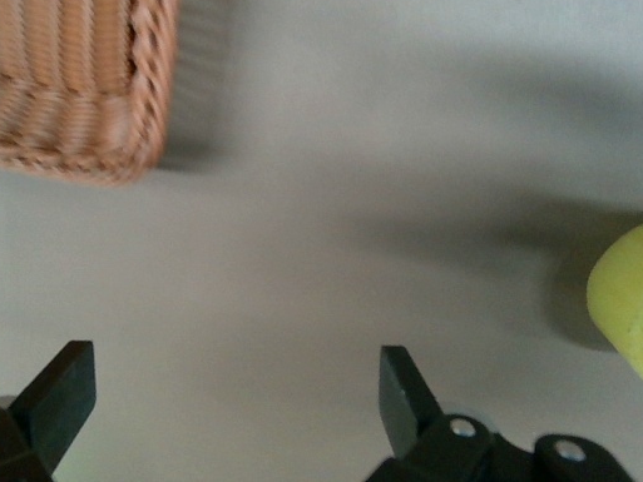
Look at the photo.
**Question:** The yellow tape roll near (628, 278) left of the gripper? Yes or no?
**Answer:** No.

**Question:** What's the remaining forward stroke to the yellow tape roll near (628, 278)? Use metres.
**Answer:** 0.134 metres in the pointing direction.

